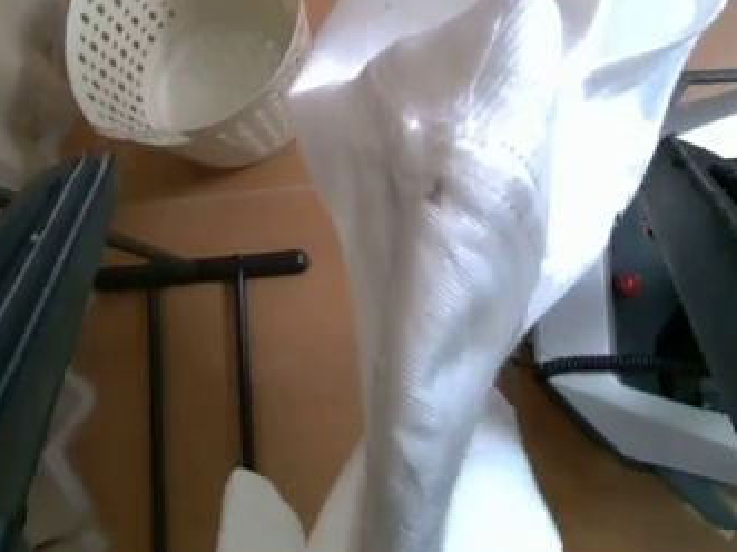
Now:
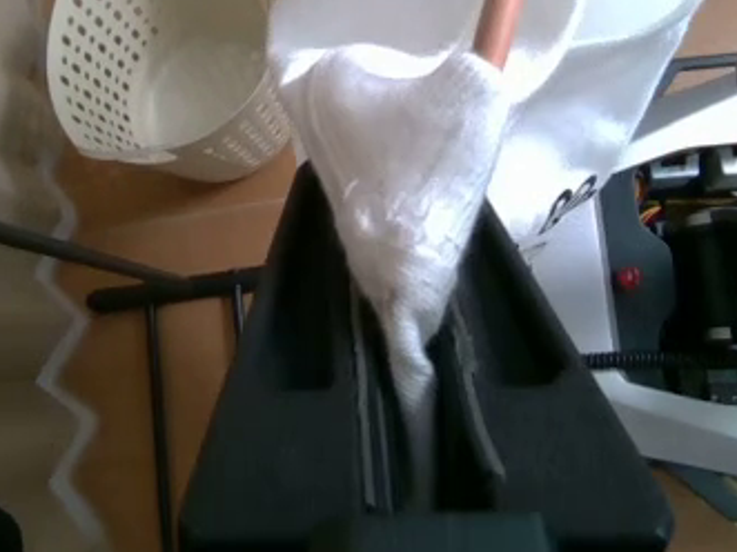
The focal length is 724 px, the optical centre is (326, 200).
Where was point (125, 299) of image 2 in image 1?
[129, 278]
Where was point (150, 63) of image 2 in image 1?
[165, 46]
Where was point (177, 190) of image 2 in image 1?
[184, 174]
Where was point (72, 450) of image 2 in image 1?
[68, 425]
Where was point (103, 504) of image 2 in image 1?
[96, 479]
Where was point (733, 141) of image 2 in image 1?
out of view
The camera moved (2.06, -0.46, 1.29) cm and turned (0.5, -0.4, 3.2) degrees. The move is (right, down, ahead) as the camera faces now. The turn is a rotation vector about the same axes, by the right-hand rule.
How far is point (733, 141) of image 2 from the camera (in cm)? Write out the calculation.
Same point in image 1: out of view, so can't triangulate
Depth by eye ≈ 96.3 cm
